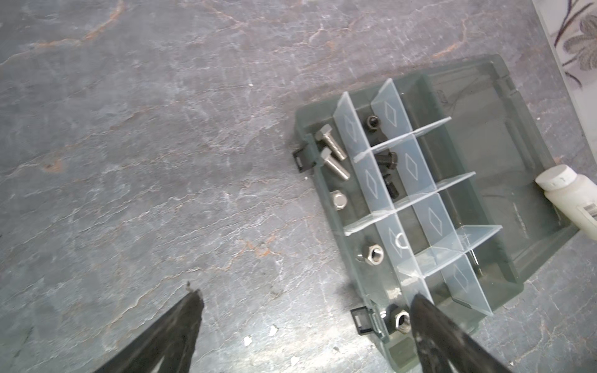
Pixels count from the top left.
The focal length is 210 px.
In a copy of this image mirrored left-to-right, is the lid at <548, 177> to the left or right of the silver nut at <374, 251>?
A) right B) left
-> B) left
Sliding the camera sideways to get the lid at <548, 177> out of the shot quickest, which way should it move, left or right?
A) right B) left
-> B) left
